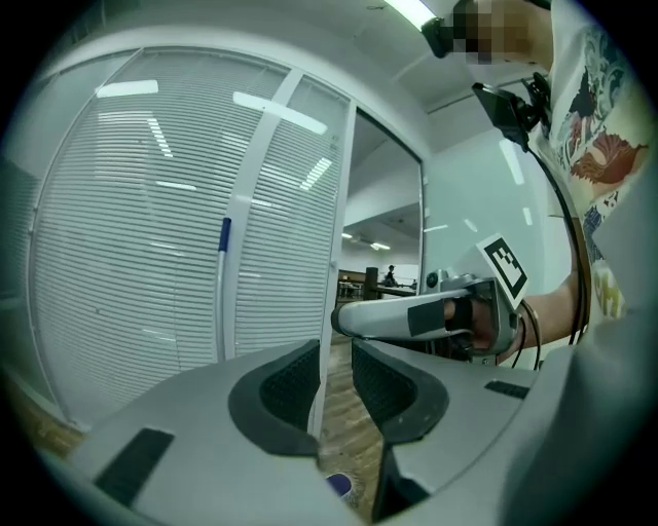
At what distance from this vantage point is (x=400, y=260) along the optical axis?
461.4 centimetres

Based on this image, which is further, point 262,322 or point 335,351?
point 335,351

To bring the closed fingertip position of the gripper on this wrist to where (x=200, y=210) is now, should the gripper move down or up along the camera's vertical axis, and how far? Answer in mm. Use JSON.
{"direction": "up", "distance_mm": 257}

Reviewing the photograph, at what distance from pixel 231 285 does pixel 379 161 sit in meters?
3.176

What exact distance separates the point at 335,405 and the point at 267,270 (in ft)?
4.414

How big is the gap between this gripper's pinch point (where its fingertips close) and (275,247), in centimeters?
60.0

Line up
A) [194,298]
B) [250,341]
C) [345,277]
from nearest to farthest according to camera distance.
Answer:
[194,298] → [250,341] → [345,277]

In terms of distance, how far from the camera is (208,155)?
471mm

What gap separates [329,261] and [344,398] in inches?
53.94

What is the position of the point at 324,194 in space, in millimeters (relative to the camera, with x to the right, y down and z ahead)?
(-47, -351, 761)

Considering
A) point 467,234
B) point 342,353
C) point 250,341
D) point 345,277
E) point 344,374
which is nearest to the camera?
point 250,341

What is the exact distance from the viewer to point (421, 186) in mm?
1368

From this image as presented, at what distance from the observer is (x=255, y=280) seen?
0.595 m

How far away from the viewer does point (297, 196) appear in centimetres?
69.0

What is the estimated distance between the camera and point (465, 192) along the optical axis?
981 millimetres

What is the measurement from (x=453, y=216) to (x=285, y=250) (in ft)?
4.355

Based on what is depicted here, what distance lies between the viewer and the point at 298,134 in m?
0.681

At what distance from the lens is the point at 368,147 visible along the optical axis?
8.616 feet

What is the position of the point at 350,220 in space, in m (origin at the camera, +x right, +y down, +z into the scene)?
(0.369, -0.935, 3.353)

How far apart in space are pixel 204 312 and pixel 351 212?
327.2 cm

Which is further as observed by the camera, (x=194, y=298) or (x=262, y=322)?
(x=262, y=322)

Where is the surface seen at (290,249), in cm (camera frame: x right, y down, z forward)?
(-19.1, -5.9, 67.4)

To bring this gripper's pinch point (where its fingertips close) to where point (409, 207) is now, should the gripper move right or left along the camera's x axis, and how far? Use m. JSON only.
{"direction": "right", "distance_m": 1.129}

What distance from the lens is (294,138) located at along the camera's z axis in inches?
26.41

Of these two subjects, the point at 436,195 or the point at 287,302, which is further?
the point at 436,195

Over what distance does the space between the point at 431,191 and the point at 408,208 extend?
0.906m

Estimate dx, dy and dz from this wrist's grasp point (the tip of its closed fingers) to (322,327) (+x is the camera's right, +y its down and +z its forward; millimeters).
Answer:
(-64, 274, 635)
